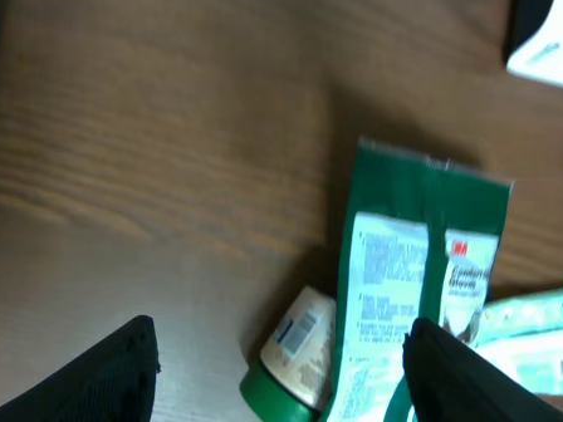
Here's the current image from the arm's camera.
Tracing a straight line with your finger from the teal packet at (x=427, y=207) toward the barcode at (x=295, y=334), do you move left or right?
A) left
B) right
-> A) left
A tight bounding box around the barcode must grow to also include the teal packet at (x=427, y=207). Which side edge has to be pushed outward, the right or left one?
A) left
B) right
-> B) right
